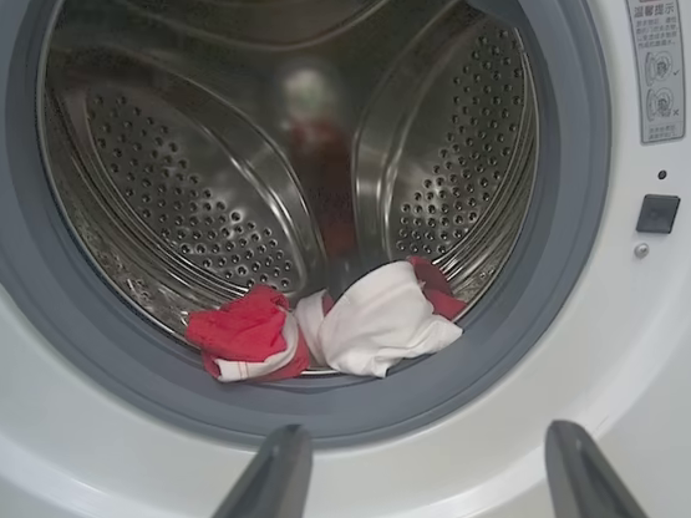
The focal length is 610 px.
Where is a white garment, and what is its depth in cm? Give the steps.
Pixel: (379, 329)
Endpoints: (360, 279), (394, 363)
Size in the image = √((394 - 360)² + (363 - 279)²) = 91 px
True size ≈ 6.5 cm
Distance from the camera = focal length × true size / size in the image = 610 × 6.5 / 91 = 43.6 cm
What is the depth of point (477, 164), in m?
0.652
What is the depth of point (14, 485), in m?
0.358
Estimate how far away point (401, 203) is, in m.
0.653
